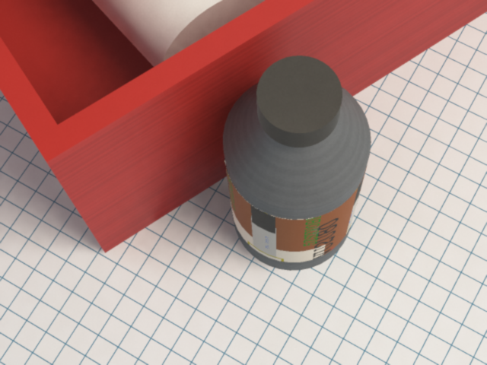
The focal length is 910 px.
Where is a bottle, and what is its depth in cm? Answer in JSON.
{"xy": [295, 163], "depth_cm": 33.2}
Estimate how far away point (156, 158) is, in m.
0.38
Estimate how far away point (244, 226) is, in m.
0.40
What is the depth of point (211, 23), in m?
0.41
